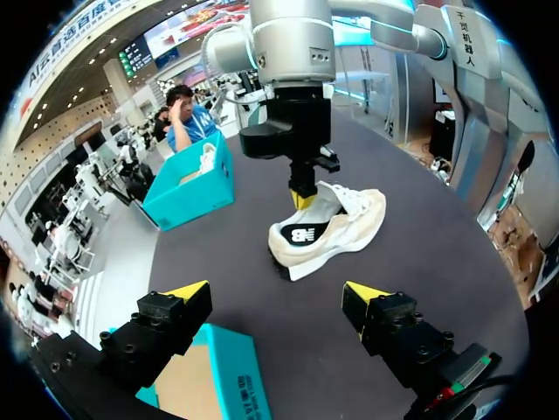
How far apart are the surface at (401, 95) and the surface at (204, 343) in real space, point to point?
1) 91.0 in 2) 59.2 in

1

Is the surface at (231, 252) further back in the scene than the surface at (204, 343)?
1) Yes 2) No

1

camera to the surface at (401, 95) distance pls
1) 10.9 in 2) 23.7 in 3) 51.6 in

3

Camera distance of the surface at (127, 219)?
1) 24.8 in 2) 87.1 in 3) 57.3 in 4) 37.7 in

4

